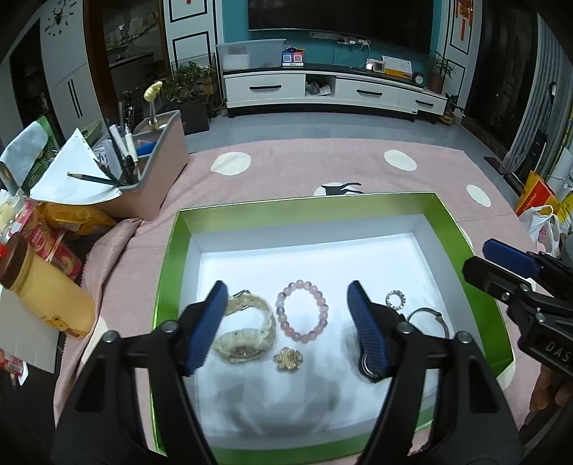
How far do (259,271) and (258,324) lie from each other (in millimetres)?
58

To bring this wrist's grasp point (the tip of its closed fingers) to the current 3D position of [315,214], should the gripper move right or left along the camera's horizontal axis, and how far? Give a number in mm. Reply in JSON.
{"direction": "right", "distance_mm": 28}

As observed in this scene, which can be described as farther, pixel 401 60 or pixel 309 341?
pixel 401 60

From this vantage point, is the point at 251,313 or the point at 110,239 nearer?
the point at 251,313

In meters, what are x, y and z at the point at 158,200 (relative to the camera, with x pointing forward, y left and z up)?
(0.285, 0.189, 0.039)

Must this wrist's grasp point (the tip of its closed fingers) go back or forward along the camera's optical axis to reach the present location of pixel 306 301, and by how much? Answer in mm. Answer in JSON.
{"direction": "forward", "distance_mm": 75}

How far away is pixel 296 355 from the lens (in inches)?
6.53

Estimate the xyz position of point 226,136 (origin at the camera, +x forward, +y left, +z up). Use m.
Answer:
(1.353, 0.403, 0.607)

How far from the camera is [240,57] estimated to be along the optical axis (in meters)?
1.200

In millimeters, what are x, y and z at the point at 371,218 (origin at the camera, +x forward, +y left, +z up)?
(226, -92, 9)

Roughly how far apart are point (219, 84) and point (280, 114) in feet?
1.884

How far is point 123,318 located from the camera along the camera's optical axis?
0.182 m

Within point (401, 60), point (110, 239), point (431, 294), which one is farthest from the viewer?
point (401, 60)

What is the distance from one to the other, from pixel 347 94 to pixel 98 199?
1770 mm

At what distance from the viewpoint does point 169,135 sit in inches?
11.39

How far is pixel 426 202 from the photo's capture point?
0.709ft

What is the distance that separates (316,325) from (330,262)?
0.238 ft

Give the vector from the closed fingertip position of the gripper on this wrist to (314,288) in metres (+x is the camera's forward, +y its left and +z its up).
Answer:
(0.083, -0.028, -0.027)

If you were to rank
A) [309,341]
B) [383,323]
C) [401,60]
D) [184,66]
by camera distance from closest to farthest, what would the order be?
[383,323], [309,341], [184,66], [401,60]

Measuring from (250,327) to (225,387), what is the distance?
0.065 m

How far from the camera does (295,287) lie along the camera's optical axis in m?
0.214

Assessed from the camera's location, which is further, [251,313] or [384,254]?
[384,254]

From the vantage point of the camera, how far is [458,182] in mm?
345

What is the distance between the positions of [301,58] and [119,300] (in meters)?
1.795

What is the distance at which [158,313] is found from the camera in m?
0.126

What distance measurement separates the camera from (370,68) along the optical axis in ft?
4.850

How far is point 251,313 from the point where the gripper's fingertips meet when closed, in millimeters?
89
